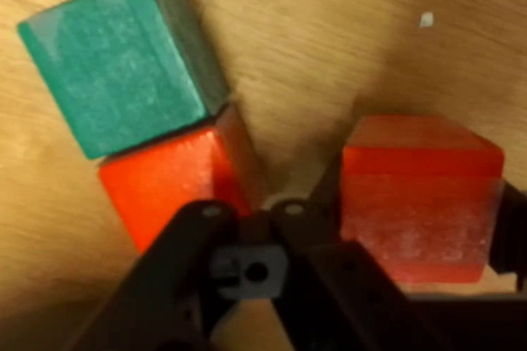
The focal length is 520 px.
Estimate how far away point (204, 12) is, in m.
0.155
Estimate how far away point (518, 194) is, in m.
0.139
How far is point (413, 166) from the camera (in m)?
0.128
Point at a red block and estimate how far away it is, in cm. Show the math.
Position in the image: (421, 217)
Opposite edges: (340, 196), (499, 204)
Apparent size = √((499 - 340)² + (204 - 196)²) = 159 px
True size ≈ 4.0 cm
Distance from the camera = focal length · true size / apparent size = 520 · 4.0 / 159 = 13.1 cm
